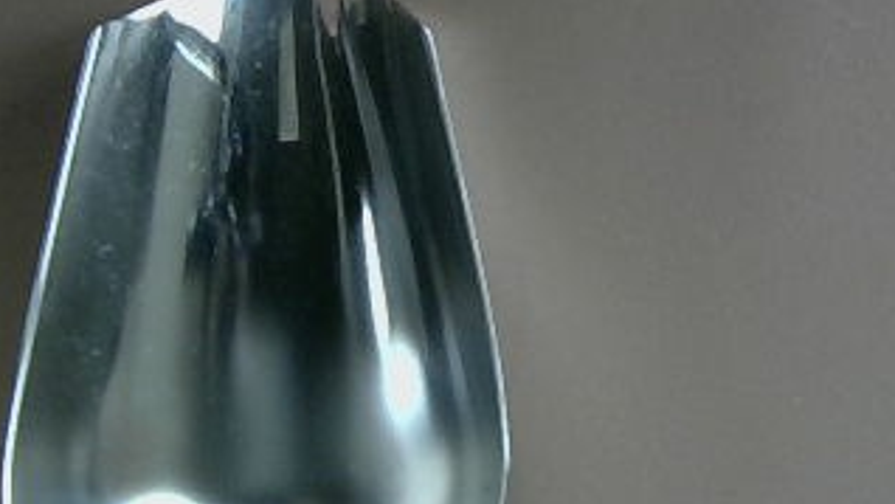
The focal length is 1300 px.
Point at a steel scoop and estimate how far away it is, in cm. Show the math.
Location: (263, 409)
Edge pixels: (15, 389), (502, 389)
Size in the image = 502 − 15 = 487 px
Actual size ≈ 9.5 cm
Distance = focal length × actual size ÷ size in the image = 1300 × 9.5 ÷ 487 = 25.4 cm
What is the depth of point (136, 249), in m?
0.26
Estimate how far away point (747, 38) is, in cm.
28.4
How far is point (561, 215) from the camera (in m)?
0.29
